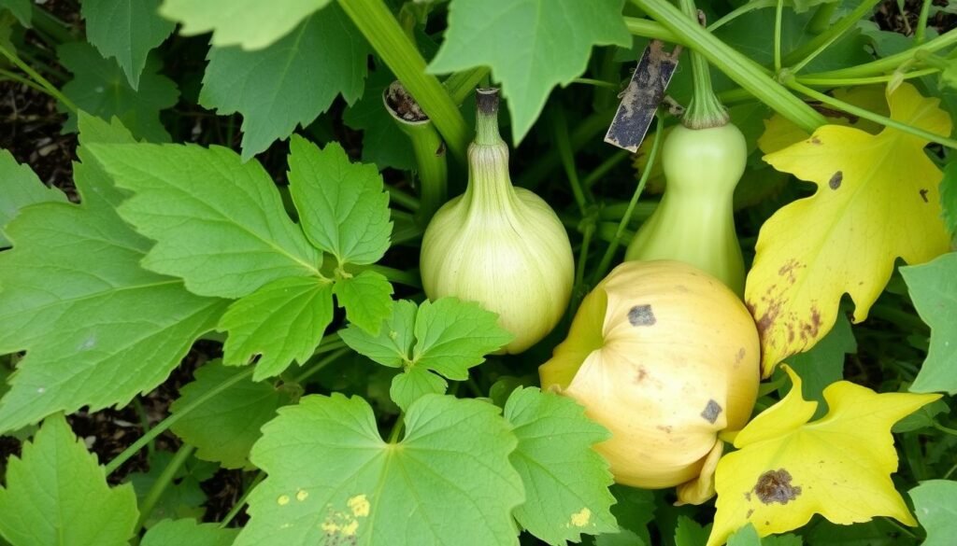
Which is the bigger of the two objects in reality, the gourd fruit at 499,242 or the yellow leaf at 845,227? Return JSON.
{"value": "yellow leaf"}
In this image, is the yellow leaf at 845,227 narrower than 300 millimetres? Return JSON.
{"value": true}
how big is the broad green leaf at 208,217 lengthwise
Report lengths in millimeters. Return JSON.
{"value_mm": 163}
Could you tell me the width of the thick green stem at 421,148? Report lengths in millimeters. Return JSON.
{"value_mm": 23}
Ignore everything else; how wide is the gourd fruit at 499,242? Report lengths in millimeters. Return JSON.
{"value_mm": 100}
Distance of the thick green stem at 421,148 from the lens? Report lengths in millimeters. Return JSON.
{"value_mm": 926}
What is the direct line distance between the thick green stem at 421,148 and the yellow leaf at 845,227? Report lengths in millimeters. Return JSON.
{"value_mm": 296}
